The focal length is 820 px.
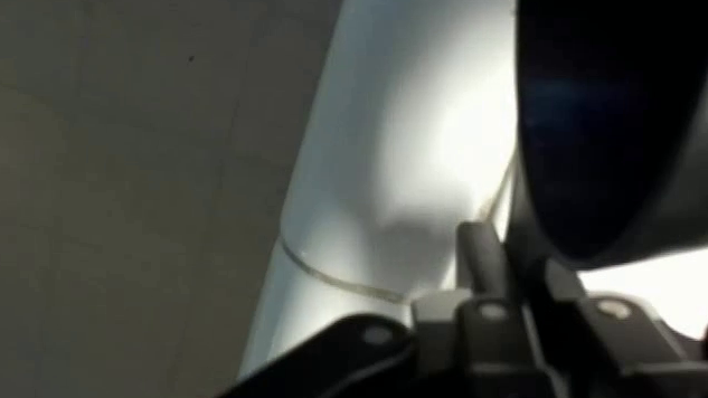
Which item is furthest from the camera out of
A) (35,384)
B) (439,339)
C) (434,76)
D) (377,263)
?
(35,384)

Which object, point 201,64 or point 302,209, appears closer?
point 302,209

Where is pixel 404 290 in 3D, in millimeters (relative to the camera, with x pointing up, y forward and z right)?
(-21, 187, 11)

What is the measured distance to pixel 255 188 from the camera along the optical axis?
124.8 centimetres

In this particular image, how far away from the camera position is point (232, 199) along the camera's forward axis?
4.142 feet

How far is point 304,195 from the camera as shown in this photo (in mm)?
184

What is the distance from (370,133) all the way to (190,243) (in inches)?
45.94

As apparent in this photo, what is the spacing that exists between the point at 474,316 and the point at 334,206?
0.060 m

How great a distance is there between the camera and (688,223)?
0.100 m

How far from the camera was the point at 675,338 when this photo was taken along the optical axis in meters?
0.126

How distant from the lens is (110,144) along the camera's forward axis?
4.077 ft

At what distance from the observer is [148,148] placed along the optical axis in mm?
1240

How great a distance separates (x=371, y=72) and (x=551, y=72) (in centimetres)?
3.6

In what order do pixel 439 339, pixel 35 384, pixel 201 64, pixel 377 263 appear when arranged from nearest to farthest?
pixel 439 339 < pixel 377 263 < pixel 201 64 < pixel 35 384

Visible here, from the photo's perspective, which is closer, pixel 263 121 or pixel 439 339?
pixel 439 339

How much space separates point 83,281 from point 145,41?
0.434 m

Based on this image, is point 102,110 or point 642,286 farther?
point 102,110

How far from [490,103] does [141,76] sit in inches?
42.91

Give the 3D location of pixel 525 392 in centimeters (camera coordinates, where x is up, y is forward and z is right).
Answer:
(-2.4, 10.0, 2.1)

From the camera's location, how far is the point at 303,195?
18.4 centimetres

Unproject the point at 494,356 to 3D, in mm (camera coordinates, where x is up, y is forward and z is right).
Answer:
(-22, 115, 20)

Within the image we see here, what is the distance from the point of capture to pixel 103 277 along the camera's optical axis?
4.425 ft

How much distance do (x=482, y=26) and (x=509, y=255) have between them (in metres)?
0.045
